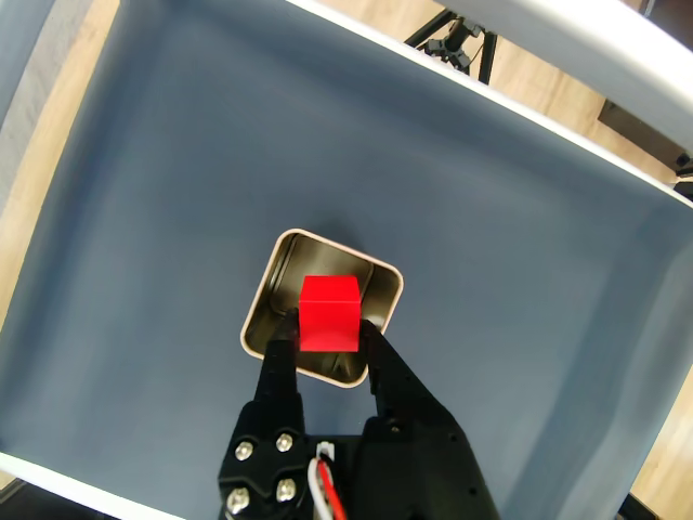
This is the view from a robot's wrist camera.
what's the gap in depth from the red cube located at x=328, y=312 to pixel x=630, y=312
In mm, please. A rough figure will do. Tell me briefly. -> Looks like 122 millimeters.
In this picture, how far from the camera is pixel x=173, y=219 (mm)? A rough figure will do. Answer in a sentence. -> It's about 236 millimeters away.
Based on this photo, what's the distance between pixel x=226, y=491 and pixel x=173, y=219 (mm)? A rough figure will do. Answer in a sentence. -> I get 224 millimeters.
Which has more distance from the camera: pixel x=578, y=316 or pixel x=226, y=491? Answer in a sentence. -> My answer is pixel x=578, y=316.
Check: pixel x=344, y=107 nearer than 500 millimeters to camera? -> yes
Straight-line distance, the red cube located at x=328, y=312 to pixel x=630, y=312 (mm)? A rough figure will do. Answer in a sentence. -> My estimate is 320 millimeters.
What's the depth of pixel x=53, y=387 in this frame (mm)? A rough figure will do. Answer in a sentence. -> I'd say 232 millimeters.
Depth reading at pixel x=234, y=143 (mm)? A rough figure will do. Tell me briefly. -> Close to 237 millimeters.
